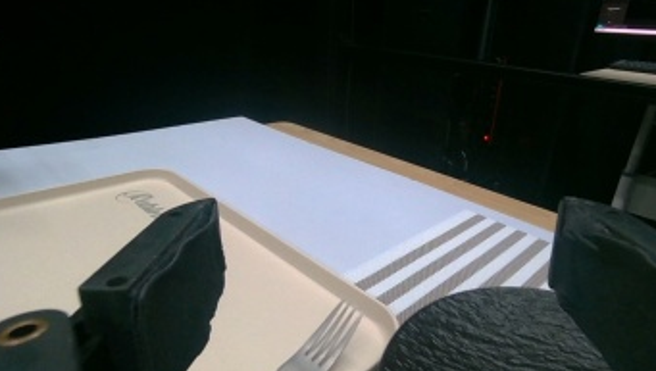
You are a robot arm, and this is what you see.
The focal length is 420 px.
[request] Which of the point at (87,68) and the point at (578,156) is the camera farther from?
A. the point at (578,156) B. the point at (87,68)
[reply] A
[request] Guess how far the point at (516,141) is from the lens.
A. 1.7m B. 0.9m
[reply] A
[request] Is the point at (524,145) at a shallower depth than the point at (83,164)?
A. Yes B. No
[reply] B
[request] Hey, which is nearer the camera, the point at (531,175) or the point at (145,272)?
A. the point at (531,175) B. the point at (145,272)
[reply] B
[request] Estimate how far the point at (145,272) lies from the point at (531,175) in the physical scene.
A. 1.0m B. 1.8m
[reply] B
